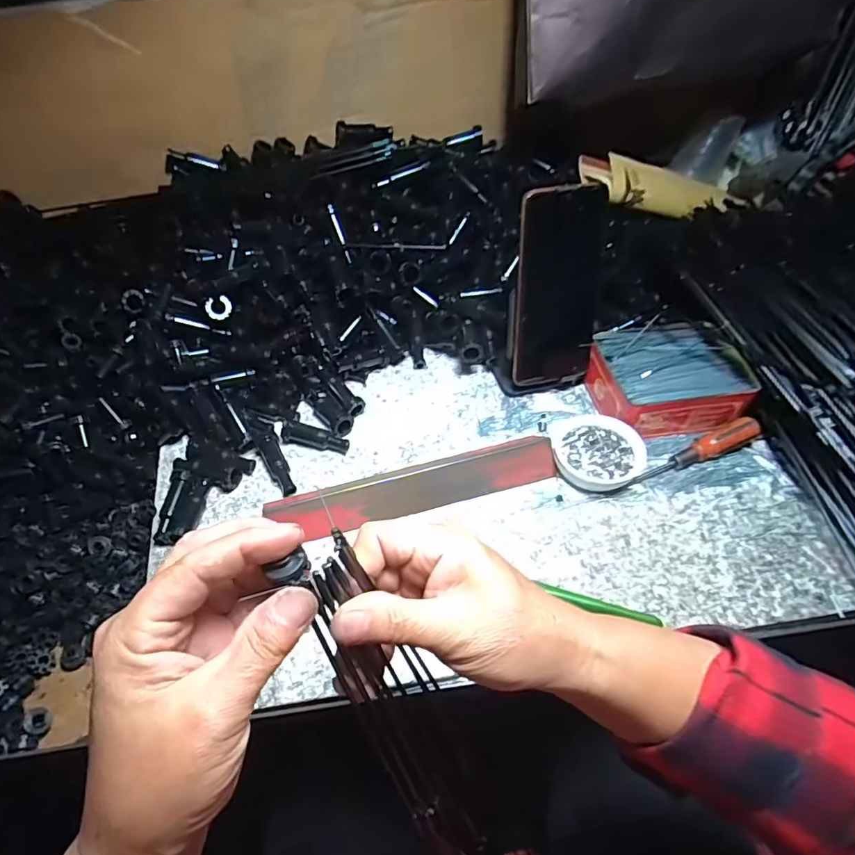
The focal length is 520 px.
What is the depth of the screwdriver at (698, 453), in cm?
45.5
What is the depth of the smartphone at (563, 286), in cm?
46.9
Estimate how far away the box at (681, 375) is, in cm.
49.1
